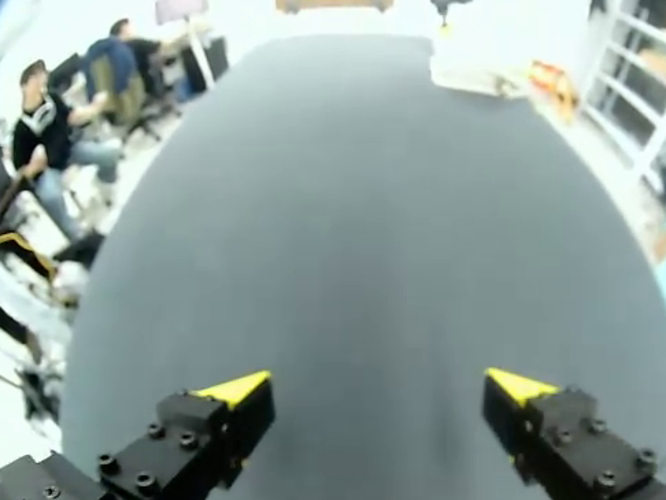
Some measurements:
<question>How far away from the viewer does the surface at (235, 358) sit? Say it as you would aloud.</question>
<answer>Twenty centimetres</answer>
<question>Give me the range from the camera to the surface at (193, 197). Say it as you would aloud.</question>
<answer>Thirty centimetres</answer>
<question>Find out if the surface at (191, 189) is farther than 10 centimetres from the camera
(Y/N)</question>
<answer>Y</answer>
